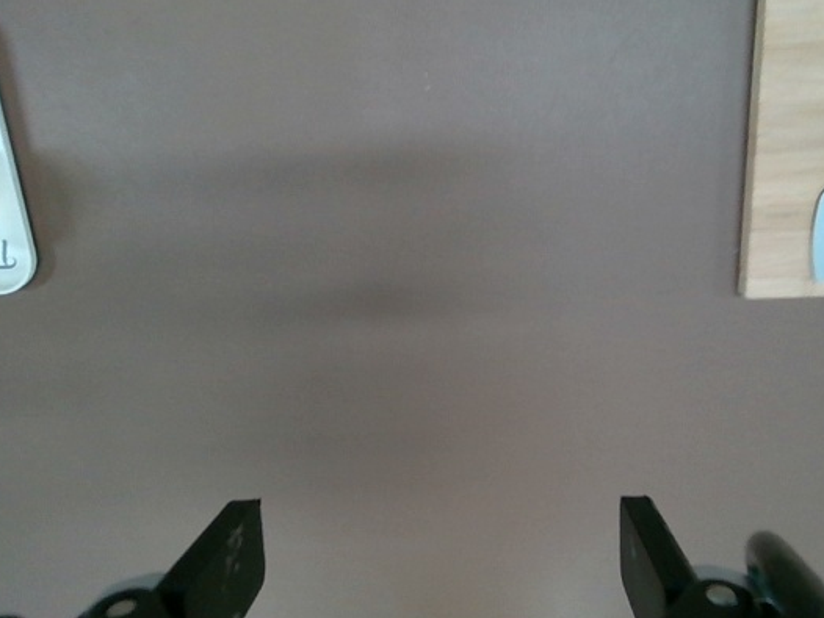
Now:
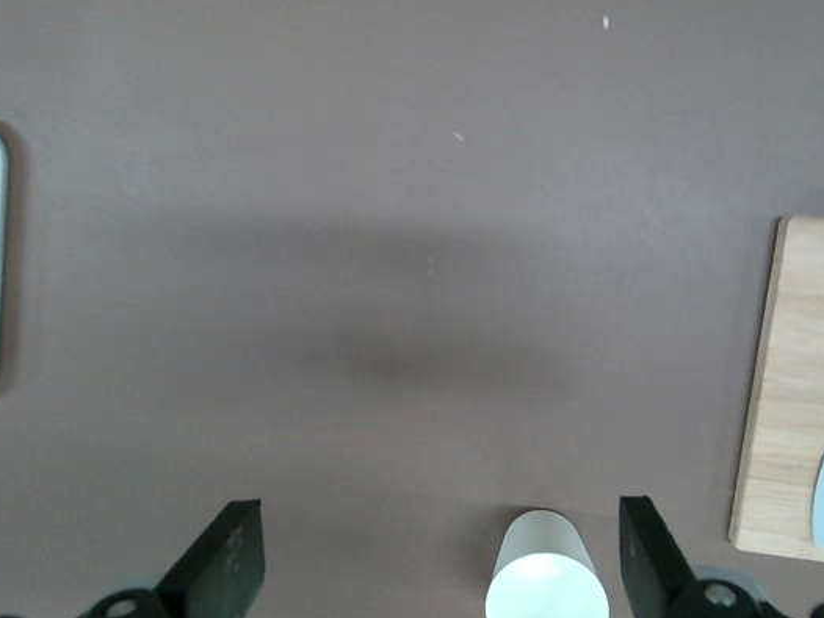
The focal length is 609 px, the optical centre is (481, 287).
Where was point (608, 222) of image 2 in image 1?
[592, 5]
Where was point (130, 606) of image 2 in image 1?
on the gripper
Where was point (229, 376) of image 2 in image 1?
[256, 222]
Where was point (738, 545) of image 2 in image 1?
[748, 294]
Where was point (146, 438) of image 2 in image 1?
[193, 295]
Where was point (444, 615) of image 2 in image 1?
[493, 403]
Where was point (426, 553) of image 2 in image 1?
[469, 351]
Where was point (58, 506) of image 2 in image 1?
[129, 369]
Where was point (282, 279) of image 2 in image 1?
[287, 118]
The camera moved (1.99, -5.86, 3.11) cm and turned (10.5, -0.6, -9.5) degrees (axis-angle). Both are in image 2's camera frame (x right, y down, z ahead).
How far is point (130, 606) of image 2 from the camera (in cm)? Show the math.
Same point in image 1: it moves with the camera, so can't triangulate
Depth by eye ≈ 10.3 cm
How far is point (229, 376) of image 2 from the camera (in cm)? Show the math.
Same point in image 1: (256, 222)
Lens distortion: small
Without the rotation = (256, 222) rotated by (-10.5, 0.6, 9.5) degrees = (269, 298)
Disparity in y = 298 - 376 = -78 px
Pixels from centre = 298 - 287 = 11 px
Depth = (focal length × move down - pixels from centre × move ahead) / disparity = (609 × (-5.86) - 11 × 3.11) / (-78) = (-3568.74 - 34.21) / (-78) = -3602.95 / (-78) = 46.2 cm
